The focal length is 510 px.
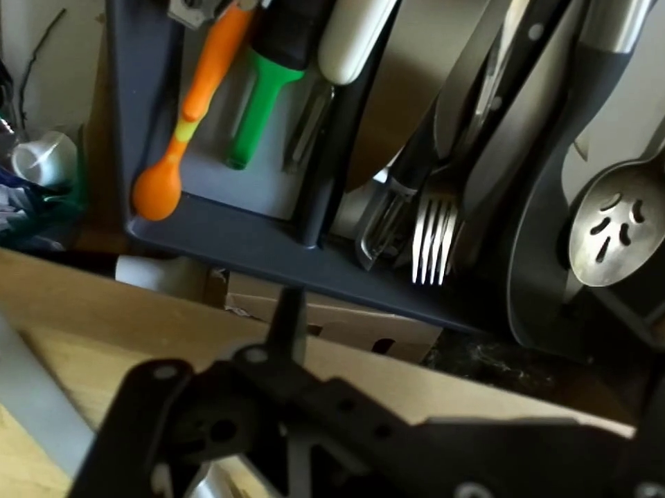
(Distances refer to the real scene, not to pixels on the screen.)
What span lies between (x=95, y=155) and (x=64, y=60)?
0.191 ft

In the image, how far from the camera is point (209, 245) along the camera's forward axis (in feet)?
1.043

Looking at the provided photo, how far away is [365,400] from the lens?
0.302 feet

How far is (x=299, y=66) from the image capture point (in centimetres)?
25.7

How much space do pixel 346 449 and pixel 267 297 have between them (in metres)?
0.261

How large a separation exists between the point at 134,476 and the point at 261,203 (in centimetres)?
26.9

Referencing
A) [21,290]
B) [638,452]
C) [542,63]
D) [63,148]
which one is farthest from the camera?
[63,148]

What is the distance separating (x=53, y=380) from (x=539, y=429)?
0.466 feet

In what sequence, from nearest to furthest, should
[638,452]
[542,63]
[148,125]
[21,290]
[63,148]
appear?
1. [638,452]
2. [21,290]
3. [542,63]
4. [148,125]
5. [63,148]

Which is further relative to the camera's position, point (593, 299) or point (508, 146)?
point (508, 146)

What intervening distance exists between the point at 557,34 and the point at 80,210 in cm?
29.8

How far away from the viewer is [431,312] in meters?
0.327

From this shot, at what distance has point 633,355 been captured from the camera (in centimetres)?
12.8

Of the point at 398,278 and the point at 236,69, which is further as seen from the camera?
the point at 398,278

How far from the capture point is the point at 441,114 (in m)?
0.270

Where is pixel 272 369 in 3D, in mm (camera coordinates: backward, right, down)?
(-110, -13, 26)

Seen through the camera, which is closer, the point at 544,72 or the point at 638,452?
the point at 638,452

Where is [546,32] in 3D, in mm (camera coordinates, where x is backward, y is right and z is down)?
(-241, 102, -104)

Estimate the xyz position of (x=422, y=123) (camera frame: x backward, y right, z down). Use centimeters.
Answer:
(-27.5, 4.9, -6.8)

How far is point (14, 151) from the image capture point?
312mm

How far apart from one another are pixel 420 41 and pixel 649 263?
0.691 ft

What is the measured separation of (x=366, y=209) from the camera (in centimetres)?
32.5

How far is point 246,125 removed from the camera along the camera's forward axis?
28.5 cm
